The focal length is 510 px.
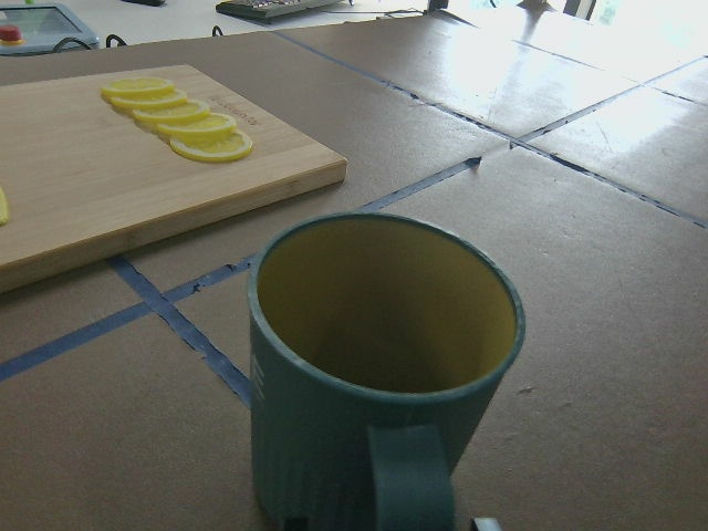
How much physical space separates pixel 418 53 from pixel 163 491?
69.1cm

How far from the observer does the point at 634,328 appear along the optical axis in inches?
12.13

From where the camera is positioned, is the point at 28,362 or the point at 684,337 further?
the point at 684,337

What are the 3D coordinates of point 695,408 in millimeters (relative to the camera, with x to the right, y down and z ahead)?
(174, 72, 261)

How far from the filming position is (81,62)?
1.717 ft

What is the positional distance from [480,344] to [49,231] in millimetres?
237

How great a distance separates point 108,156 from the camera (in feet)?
1.15

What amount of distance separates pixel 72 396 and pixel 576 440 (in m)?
0.22

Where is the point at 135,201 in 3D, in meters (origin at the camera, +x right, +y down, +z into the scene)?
(-0.133, -0.040, 0.312)

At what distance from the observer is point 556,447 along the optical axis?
0.757 ft

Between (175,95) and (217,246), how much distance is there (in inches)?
7.47

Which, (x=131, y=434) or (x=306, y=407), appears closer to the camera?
(x=306, y=407)

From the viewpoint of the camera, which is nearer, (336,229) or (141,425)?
(336,229)

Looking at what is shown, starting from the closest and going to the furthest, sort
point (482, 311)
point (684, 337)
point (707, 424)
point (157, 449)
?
point (482, 311), point (157, 449), point (707, 424), point (684, 337)

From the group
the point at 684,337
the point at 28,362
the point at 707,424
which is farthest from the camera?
the point at 684,337

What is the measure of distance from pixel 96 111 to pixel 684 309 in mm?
447

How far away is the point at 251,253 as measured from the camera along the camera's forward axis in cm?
31.2

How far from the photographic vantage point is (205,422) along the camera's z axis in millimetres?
216

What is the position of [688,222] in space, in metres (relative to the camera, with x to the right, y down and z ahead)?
(0.281, -0.038, 0.432)

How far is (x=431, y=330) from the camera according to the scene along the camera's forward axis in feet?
0.64

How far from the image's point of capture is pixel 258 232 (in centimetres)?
33.1

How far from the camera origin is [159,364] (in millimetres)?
237

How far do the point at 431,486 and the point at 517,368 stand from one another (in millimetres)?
165
